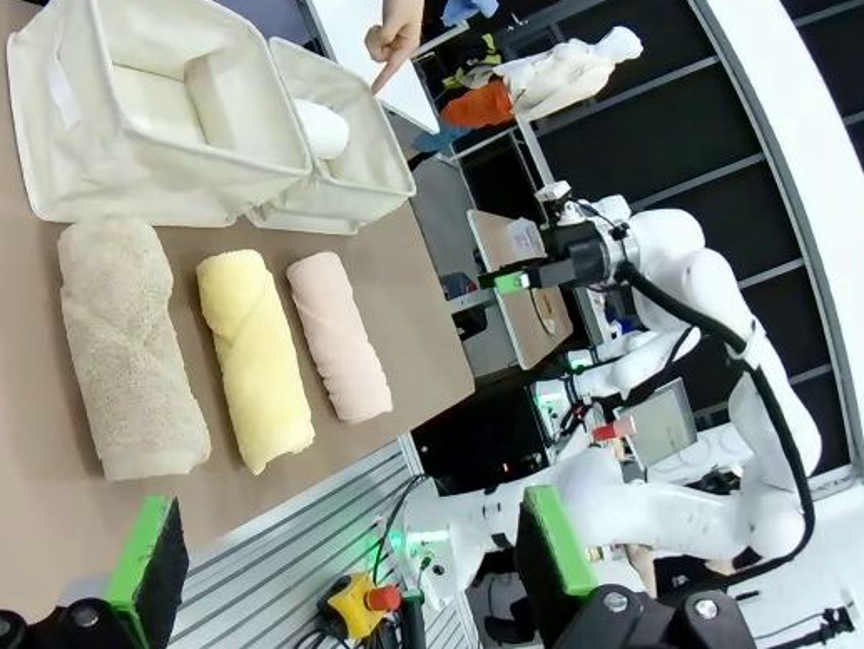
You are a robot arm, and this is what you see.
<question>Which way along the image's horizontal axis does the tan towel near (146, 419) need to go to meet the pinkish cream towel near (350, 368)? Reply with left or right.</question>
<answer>right</answer>
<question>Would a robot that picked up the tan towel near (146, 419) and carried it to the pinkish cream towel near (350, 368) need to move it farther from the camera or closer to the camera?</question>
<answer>farther</answer>
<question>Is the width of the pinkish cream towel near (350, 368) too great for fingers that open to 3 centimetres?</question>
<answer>yes</answer>
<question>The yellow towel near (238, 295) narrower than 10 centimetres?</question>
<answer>yes</answer>
